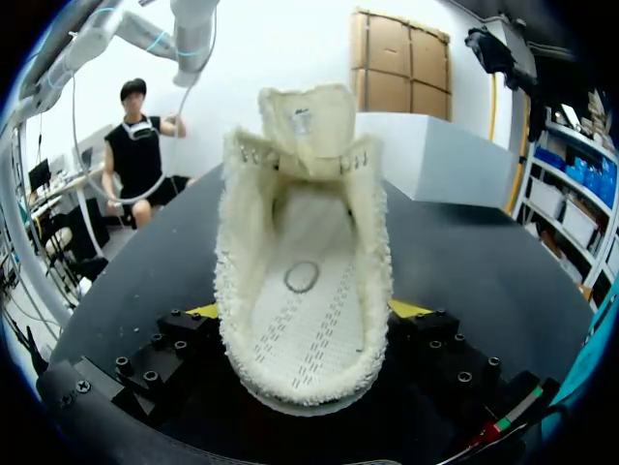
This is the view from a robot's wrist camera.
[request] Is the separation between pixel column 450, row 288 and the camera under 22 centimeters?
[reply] yes
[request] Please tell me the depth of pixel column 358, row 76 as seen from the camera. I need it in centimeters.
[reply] The depth is 105.9 centimeters.
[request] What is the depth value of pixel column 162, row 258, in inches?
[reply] 6.1 inches, roughly.
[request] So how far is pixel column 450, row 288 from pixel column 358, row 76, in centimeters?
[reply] roughly 142.3 centimeters
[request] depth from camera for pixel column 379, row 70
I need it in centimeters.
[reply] Pixel column 379, row 70 sits about 102.1 centimeters away.
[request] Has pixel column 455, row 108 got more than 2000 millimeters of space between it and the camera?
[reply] no
